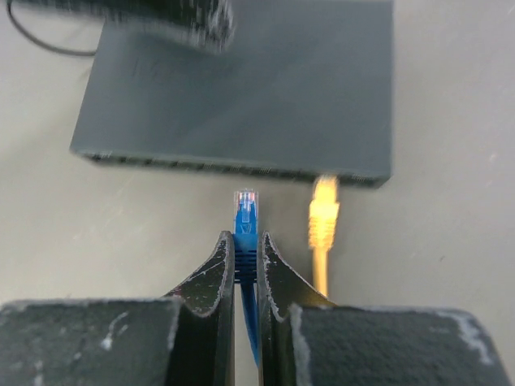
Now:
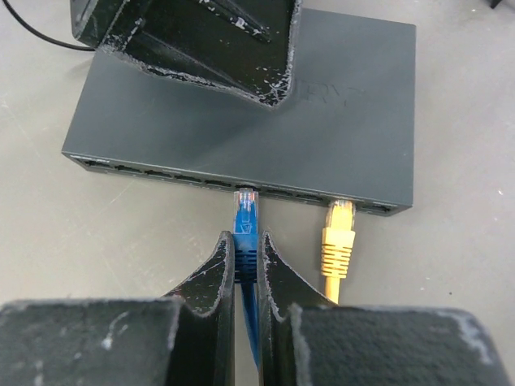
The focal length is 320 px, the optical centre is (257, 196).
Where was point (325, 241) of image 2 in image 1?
[311, 214]
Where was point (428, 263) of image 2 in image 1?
[418, 231]
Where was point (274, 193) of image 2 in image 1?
[262, 174]
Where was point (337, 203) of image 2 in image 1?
[321, 178]
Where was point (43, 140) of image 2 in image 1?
[57, 142]
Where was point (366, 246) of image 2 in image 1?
[356, 218]
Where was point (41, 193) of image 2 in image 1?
[57, 188]
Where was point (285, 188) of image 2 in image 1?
[269, 166]
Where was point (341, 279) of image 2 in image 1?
[328, 250]
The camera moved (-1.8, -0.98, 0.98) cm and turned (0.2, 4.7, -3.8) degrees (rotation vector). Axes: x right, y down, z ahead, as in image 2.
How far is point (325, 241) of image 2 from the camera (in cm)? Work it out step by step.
Match in image 1: (311, 214)
Lens distortion: small
With the camera's turn undone = (311, 214) rotated by (-0.2, -4.7, 3.8) degrees = (283, 218)
Parallax in x = 283 - 325 = -42 px
Pixels from centre = 283 - 257 = 26 px
Depth = (focal length * move right - pixels from centre * move ahead) / parallax = (320 * (-1.8) - 26 * 0.98) / (-42) = (-576 - 25.48) / (-42) = -601.48 / (-42) = 14.3 cm
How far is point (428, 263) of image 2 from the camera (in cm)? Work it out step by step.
Match in image 1: (418, 231)
Lens distortion: small
With the camera's turn undone = (418, 231) rotated by (-0.2, -4.7, 3.8) degrees = (384, 240)
Parallax in x = 384 - 428 = -44 px
Pixels from centre = 384 - 257 = 127 px
Depth = (focal length * move right - pixels from centre * move ahead) / parallax = (320 * (-1.8) - 127 * 0.98) / (-44) = (-576 - 124.46) / (-44) = -700.46 / (-44) = 15.9 cm
